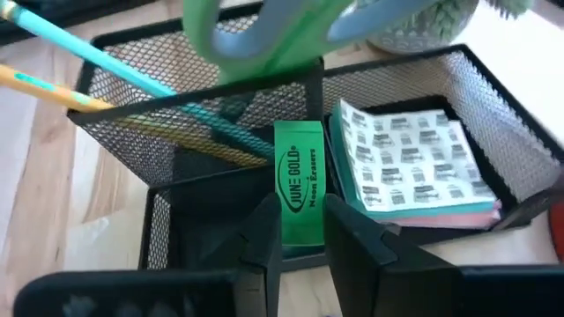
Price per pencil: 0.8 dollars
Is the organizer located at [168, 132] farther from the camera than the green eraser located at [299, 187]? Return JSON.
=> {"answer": true}
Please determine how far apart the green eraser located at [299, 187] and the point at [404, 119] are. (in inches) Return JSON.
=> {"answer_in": 4.8}
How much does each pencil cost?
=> 0.8 dollars
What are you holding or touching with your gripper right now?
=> My fingers are right by the green box-shaped item, but I can't tell for sure whether they're touching it.
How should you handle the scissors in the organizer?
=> Lift them by the handles, keeping the blades closed.
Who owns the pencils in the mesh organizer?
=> I can't tell from the photo.
